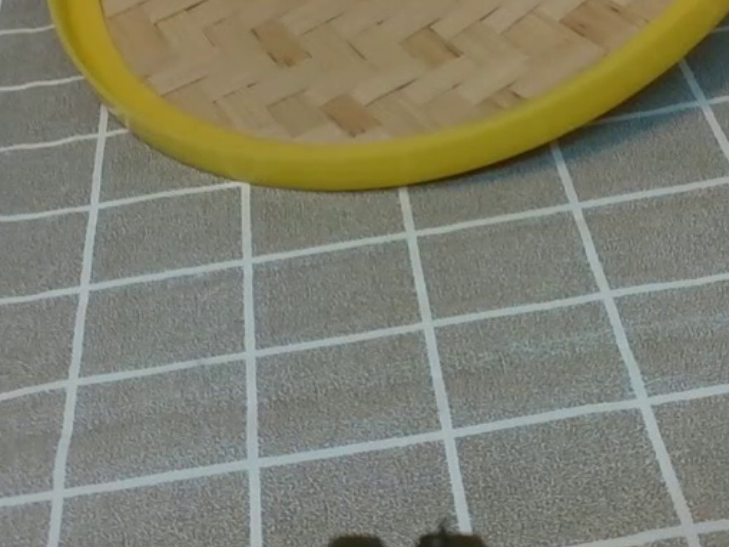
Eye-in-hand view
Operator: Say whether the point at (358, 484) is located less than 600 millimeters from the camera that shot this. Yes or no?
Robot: Yes.
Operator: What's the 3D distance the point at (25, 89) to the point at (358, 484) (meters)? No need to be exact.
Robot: The distance is about 0.23 meters.
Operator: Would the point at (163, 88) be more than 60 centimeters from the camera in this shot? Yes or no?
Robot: No.
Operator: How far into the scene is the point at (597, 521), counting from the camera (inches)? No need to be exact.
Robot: Depth: 11 inches.
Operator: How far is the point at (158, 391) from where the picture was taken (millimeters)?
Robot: It's 337 millimeters away.
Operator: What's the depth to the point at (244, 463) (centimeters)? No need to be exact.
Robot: Roughly 31 centimeters.
